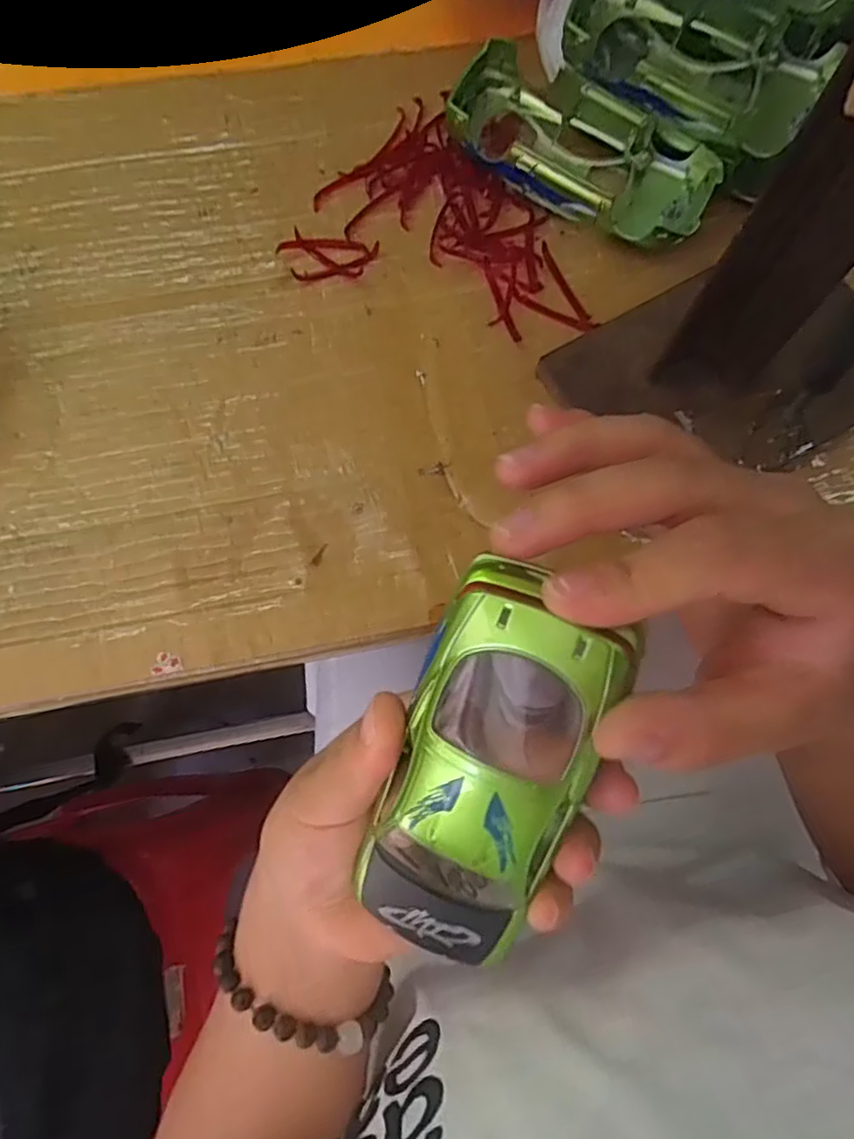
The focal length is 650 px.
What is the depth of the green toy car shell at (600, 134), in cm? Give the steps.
Edge pixels: (453, 88), (704, 216)
True size ≈ 13.7 cm
Apparent size = sqrt((704 - 453)^2 + (216 - 88)^2) = 282 px
Depth = focal length * true size / apparent size = 650 * 13.7 / 282 = 31.6 cm
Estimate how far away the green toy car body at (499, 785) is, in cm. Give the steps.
Edge pixels: (545, 571), (394, 932)
True size ≈ 10.7 cm
Apparent size = sqrt((545 - 394)^2 + (932 - 571)^2) = 391 px
Depth = focal length * true size / apparent size = 650 * 10.7 / 391 = 17.8 cm
